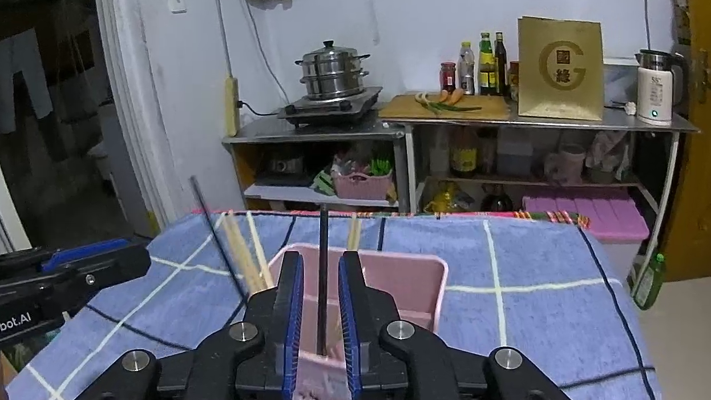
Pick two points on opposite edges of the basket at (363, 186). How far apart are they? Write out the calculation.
Real span ≈ 21.4 cm
Edge pixels: (334, 187), (390, 186)
Apparent span = √((390 - 334)² + (187 - 186)²) = 56 px
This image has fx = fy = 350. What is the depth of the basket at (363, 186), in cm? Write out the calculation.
Distance from the camera = focal length × real span / apparent span = 350 × 21.4 / 56 = 133.7 cm
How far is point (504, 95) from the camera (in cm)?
127.2
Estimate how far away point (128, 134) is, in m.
1.220
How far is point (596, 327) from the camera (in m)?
0.272
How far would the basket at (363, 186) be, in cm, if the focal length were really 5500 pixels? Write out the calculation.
Distance from the camera = focal length × real span / apparent span = 5500 × 21.4 / 56 = 2101.8 cm
